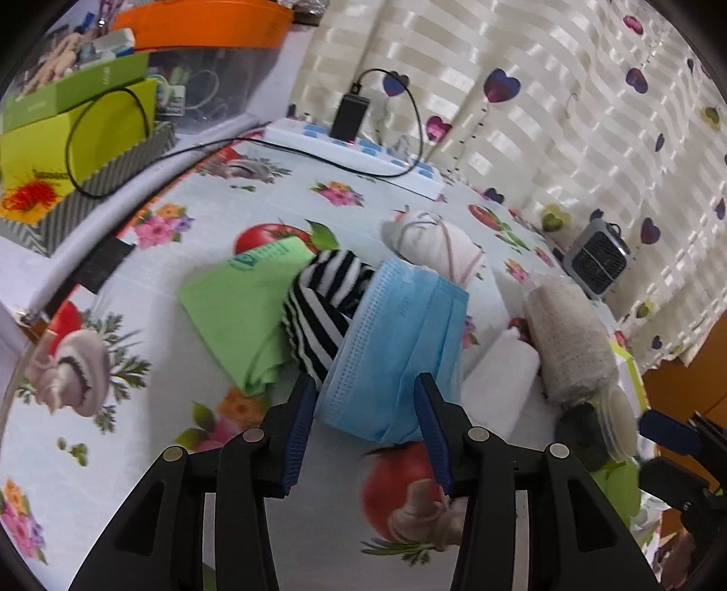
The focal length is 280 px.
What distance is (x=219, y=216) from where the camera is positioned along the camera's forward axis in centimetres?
20.0

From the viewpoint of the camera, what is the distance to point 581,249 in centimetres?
38.8

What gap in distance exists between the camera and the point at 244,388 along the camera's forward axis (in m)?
0.127

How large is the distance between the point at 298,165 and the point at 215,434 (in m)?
0.294

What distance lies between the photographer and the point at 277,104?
394 mm

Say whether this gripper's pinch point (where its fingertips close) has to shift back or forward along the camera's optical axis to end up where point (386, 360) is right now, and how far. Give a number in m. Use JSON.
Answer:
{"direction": "back", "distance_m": 0.022}

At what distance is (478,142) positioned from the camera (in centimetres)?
39.4

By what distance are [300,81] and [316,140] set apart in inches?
7.28

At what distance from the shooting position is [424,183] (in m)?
0.348

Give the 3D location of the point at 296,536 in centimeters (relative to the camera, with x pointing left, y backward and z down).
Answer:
(3.1, -9.5, 10.4)

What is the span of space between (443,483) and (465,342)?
15.4 centimetres

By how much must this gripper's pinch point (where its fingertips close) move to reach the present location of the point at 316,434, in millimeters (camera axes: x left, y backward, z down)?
(23, 0, 29)

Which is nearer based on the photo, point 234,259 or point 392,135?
point 234,259

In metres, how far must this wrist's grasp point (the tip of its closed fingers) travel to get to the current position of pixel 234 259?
0.114

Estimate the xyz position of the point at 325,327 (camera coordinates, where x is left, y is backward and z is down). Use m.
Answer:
(0.016, -0.121, 0.008)

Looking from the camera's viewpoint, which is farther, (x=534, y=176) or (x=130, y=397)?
(x=534, y=176)

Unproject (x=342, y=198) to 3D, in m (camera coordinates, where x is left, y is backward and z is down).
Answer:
(0.021, -0.276, -0.115)

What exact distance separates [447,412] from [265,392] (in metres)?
0.093

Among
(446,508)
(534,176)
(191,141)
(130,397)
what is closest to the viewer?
(130,397)

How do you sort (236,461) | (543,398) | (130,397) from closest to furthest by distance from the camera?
(236,461) < (130,397) < (543,398)

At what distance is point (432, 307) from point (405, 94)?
0.417 metres

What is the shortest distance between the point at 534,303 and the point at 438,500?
0.632 feet

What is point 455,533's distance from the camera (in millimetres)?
114

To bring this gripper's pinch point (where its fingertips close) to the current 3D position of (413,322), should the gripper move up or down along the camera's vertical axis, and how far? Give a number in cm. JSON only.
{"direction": "up", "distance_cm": 2.9}

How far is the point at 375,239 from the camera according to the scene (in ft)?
0.818

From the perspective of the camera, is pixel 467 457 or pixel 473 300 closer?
pixel 467 457

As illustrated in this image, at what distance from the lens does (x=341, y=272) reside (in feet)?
0.440
